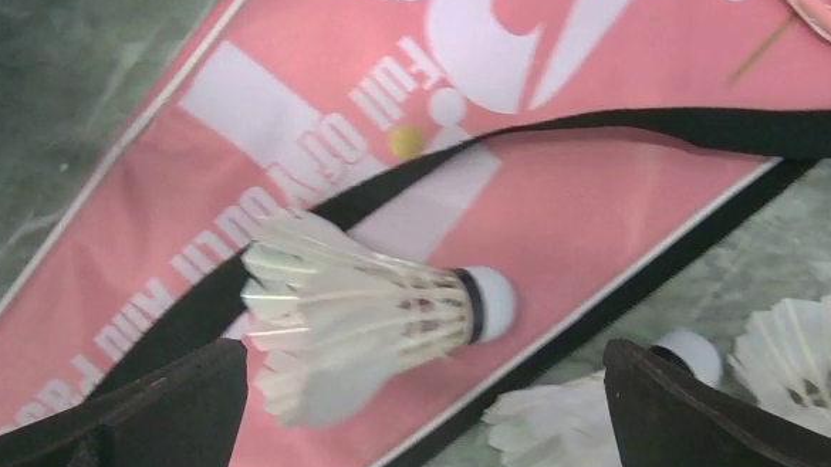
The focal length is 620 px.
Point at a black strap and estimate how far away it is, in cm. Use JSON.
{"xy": [794, 135], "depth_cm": 22.7}
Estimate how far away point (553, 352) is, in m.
0.230
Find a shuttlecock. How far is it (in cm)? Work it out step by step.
Pixel: (364, 312)
Edges: (337, 421), (387, 257)
Size in the image = sqrt((387 - 337)**2 + (421 - 257)**2) = 171 px
Actual size ~ 5.1 cm
Depth = focal length * actual size / size in the image = 620 * 5.1 / 171 = 18.5 cm
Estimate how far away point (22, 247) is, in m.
0.220
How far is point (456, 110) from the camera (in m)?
0.219
